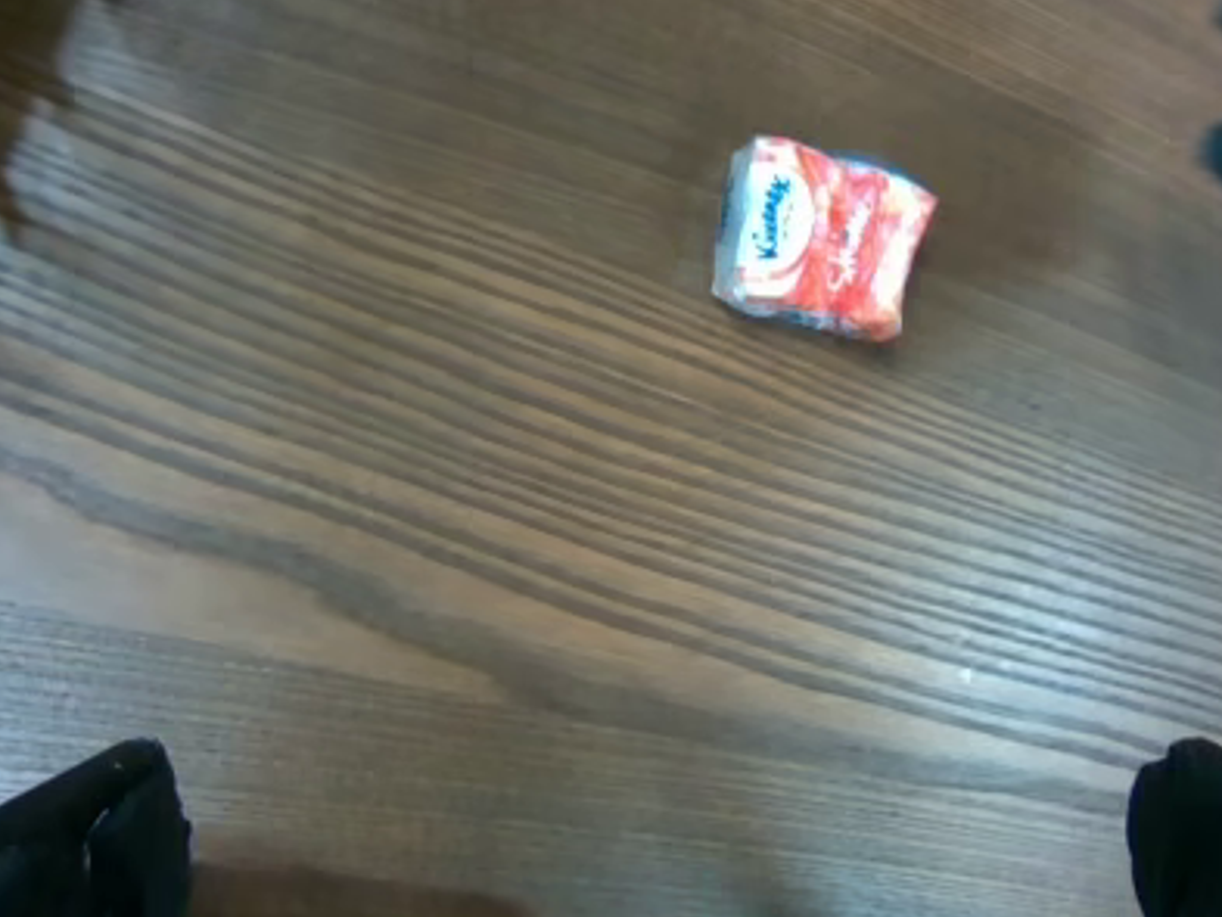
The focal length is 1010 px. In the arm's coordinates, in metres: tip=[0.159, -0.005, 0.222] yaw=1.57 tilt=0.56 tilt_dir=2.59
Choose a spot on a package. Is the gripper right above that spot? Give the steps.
Package: at (828, 216)
Where the gripper would land: (435, 549)
Error right in the image ~ 0.123 m
Error up in the image ~ 0.110 m
Image right, in the arm's axes = (cos(yaw), sin(yaw)) = (cos(1.57), sin(1.57)) = (0.001, 1.000)
Image up, in the arm's axes = (-sin(yaw), cos(yaw)) = (-1.000, 0.001)
Move = error right * image right + error up * image up = 0.123 * (0.001, 1.000) + 0.110 * (-1.000, 0.001) = (-0.110, 0.123) m
Goal = tip + move = (0.159, -0.005) + (-0.110, 0.123) = (0.049, 0.118) m
Distance to move = sqrt((-0.110)**2 + 0.123**2) = 0.165 m
Lined up (within 0.02 m)? 0.165 >= 0.02, so no
